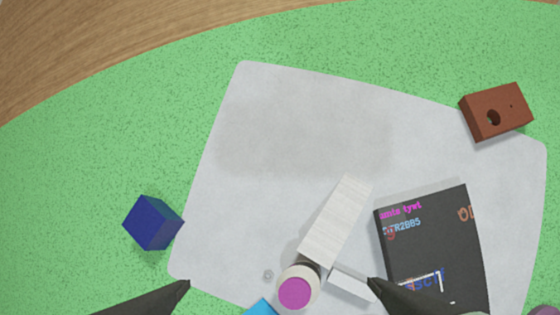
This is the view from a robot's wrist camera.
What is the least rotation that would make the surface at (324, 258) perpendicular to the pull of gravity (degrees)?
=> 28°
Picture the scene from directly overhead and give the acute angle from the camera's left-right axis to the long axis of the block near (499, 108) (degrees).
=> 16°
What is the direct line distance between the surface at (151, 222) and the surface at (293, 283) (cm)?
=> 20 centimetres
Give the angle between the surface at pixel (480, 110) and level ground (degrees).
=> 0°
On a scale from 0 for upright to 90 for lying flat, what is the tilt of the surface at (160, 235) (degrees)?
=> 1°
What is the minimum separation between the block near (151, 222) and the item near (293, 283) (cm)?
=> 15 centimetres
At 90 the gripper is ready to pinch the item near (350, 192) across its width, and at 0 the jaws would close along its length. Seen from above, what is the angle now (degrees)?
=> 57°
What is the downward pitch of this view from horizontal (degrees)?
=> 72°
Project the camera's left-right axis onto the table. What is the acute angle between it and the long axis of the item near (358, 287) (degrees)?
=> 27°
